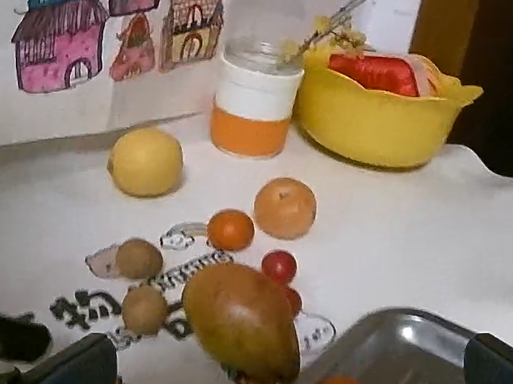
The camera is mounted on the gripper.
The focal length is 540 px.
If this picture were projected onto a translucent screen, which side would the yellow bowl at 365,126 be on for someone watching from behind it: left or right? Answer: left
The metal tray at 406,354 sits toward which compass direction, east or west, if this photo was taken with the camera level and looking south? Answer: west
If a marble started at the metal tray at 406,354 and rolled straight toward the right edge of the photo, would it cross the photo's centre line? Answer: no
